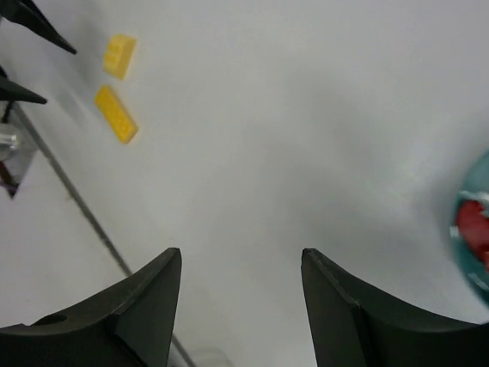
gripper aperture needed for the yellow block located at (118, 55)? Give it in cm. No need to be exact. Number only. 4
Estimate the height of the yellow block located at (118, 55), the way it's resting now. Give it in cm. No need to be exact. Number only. 2
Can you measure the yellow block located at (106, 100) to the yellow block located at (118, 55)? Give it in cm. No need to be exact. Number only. 7
